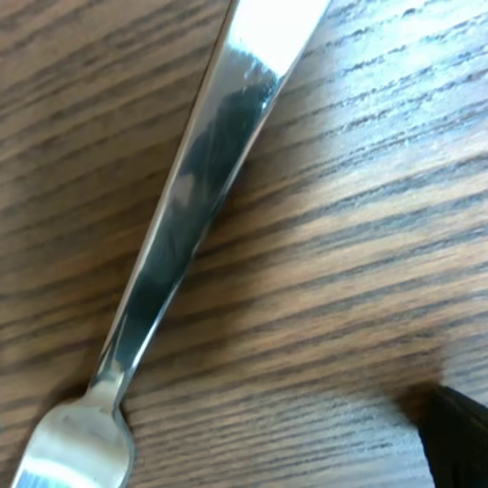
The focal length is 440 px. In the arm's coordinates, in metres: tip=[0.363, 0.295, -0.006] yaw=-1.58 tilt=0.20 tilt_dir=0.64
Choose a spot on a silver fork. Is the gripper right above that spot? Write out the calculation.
Silver fork: pixel (79, 454)
Going straight down, the gripper lands at: (210, 386)
Offset right in the image: about -0.030 m
Offset up in the image: about -0.017 m
Image right, in the arm's axes = (cos(yaw), sin(yaw)) = (cos(-1.58), sin(-1.58)) = (-0.009, -1.000)
Image up, in the arm's axes = (-sin(yaw), cos(yaw)) = (1.000, -0.009)
Move = offset right * image right + offset up * image up = -0.030 * (-0.009, -1.000) + (-0.017) * (1.000, -0.009) = (-0.017, 0.030) m
New position = tip + move = (0.363, 0.295) + (-0.017, 0.030) = (0.346, 0.325) m
Length of the move = sqrt((-0.017)^2 + 0.030^2) = 0.034 m
Lined up (within 0.02 m)? 0.034 >= 0.02, so no
